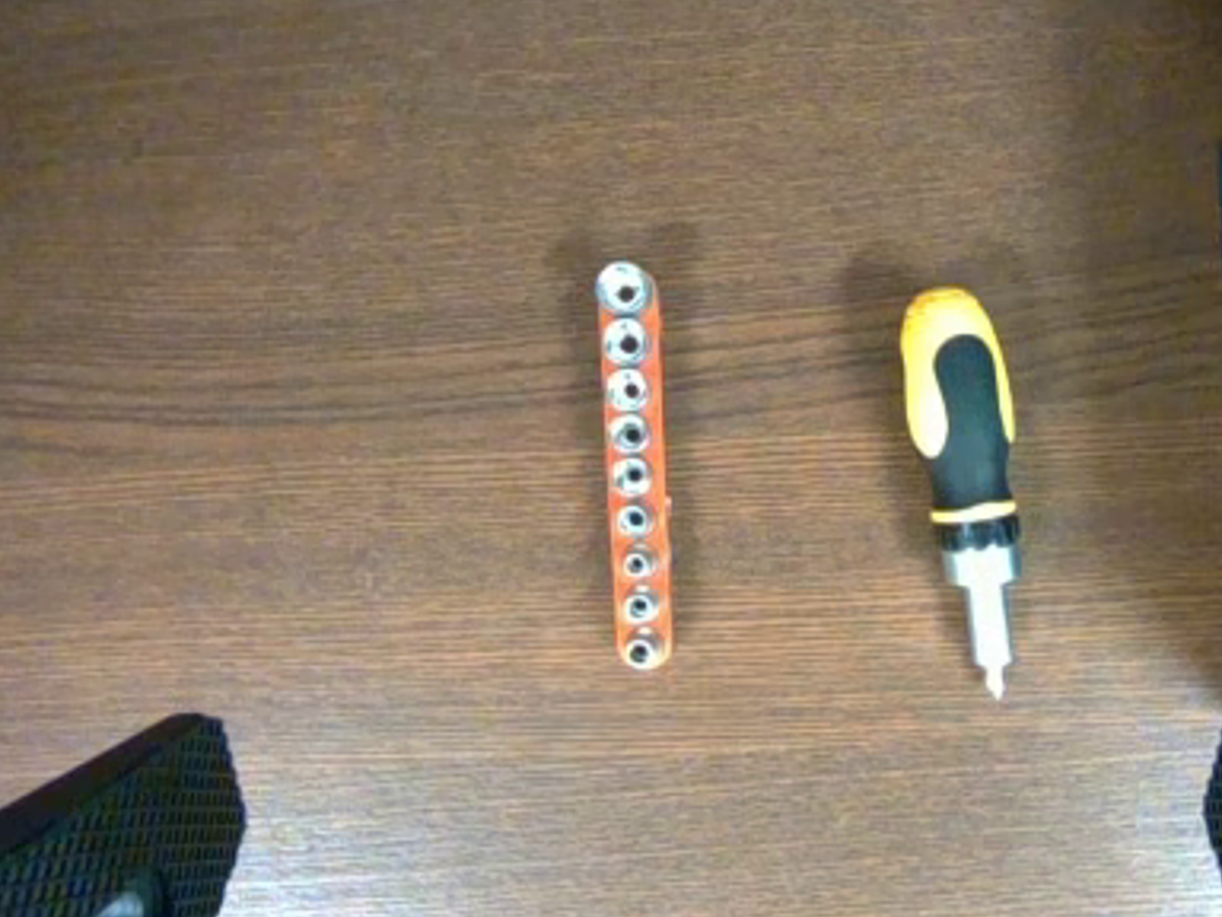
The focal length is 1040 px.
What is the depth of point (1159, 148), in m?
0.322
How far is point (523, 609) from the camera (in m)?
0.320
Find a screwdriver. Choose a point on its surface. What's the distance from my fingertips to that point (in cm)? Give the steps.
Where the fingertips would meet: at (721, 767), depth: about 9.5 cm
Screwdriver: at (959, 383), depth: about 28.8 cm
Ahead = object depth - fingertip depth = 28.8 - 9.5 = 19.3 cm
Right of the fingertips: about 6.4 cm
Down from the fingertips: about -3.9 cm
Distance = sqrt(ahead^2 + right^2 + down^2) = sqrt(19.3^2 + 6.4^2 + (-3.9)^2) = 20.7 cm
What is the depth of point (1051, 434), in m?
0.317
